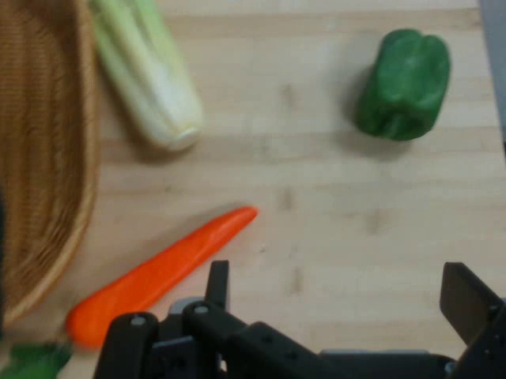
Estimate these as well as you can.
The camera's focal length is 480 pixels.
width of the glossy green pepper in scene: 61 millimetres.
the glossy green pepper at (402, 82) → the shiny orange carrot at (166, 272) length: 235 millimetres.
the shiny orange carrot distance from lens: 369 millimetres.
